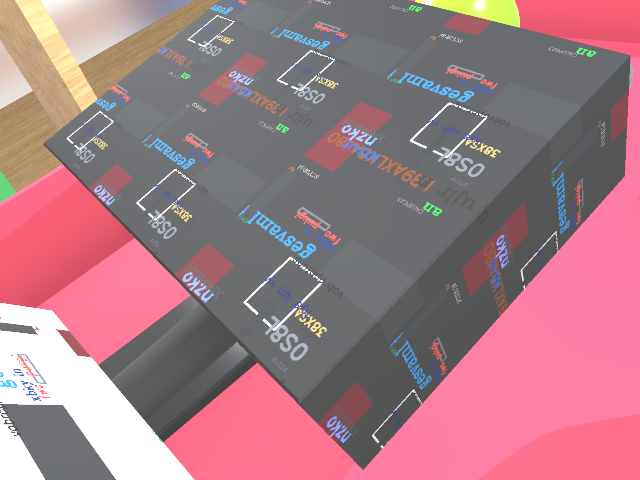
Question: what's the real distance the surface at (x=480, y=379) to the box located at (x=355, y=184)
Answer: 4 in

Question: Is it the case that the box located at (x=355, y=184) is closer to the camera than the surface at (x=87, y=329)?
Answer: yes

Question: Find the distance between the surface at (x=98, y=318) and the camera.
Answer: 15 in

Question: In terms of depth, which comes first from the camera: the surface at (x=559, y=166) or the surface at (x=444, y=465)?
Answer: the surface at (x=559, y=166)

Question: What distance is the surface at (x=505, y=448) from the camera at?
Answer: 9 in

